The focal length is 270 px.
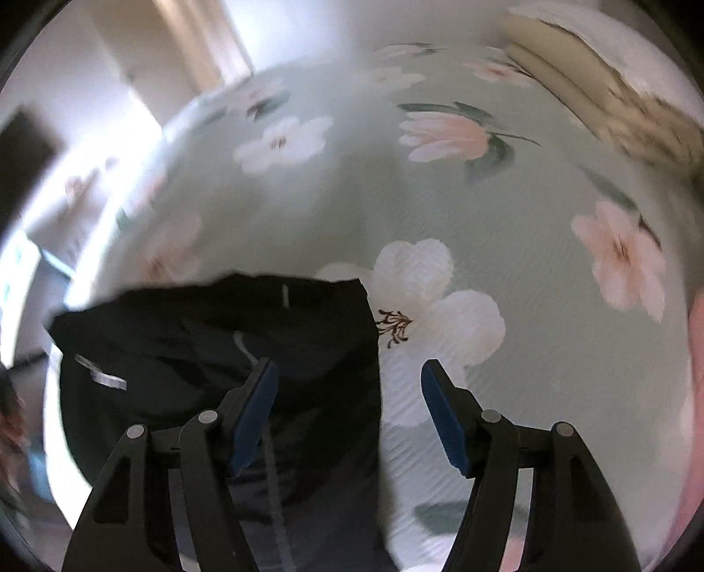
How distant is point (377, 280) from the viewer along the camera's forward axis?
0.260 meters

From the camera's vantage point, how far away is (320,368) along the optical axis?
0.227 metres

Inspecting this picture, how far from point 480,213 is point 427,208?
0.062 m

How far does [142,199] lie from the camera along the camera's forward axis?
18.35 inches

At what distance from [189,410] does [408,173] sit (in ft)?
1.247

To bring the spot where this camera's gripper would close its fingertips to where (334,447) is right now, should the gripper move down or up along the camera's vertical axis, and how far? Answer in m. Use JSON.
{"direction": "down", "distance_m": 0.092}

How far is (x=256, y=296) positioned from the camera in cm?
27.0

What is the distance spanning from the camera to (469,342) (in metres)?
0.218

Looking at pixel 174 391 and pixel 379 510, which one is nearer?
pixel 379 510

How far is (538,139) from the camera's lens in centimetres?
31.4

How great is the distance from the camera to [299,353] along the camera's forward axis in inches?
9.28

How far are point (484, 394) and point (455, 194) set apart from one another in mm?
222

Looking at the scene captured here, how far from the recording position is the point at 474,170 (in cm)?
30.0

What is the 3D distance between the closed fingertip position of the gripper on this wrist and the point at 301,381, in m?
0.113

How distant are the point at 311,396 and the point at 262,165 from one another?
356mm

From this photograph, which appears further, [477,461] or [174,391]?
[174,391]

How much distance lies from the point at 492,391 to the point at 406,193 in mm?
233

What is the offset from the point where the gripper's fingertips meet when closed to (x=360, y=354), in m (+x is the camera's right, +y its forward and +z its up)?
(0.006, 0.100, -0.017)

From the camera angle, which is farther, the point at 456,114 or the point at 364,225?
the point at 456,114

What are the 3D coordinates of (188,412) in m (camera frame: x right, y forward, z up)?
(-0.175, 0.232, -0.129)

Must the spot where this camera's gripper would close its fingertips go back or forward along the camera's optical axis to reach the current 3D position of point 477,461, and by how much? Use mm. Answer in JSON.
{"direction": "back", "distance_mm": 63}

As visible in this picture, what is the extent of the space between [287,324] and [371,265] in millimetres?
100

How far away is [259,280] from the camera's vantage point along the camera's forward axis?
10.98 inches

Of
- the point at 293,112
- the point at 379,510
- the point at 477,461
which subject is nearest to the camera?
the point at 477,461

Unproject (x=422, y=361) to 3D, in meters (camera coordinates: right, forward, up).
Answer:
(0.060, 0.219, -0.058)

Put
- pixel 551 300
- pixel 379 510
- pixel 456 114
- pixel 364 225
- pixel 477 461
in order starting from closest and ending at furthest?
pixel 477 461, pixel 379 510, pixel 551 300, pixel 364 225, pixel 456 114

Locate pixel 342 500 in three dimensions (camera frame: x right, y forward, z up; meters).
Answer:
(-0.008, 0.176, -0.172)
